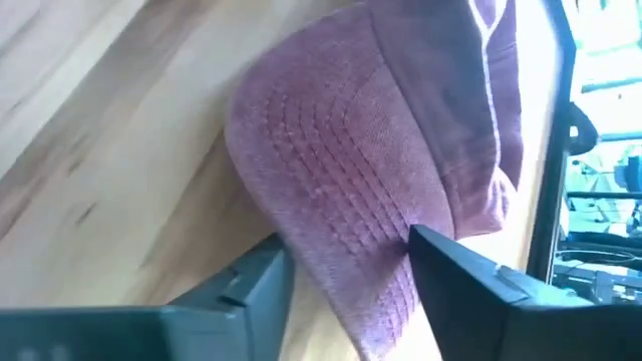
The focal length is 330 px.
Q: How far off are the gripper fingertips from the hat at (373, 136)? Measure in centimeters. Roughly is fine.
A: 3 cm
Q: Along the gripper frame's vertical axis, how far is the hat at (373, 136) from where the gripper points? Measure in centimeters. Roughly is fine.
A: up by 3 cm
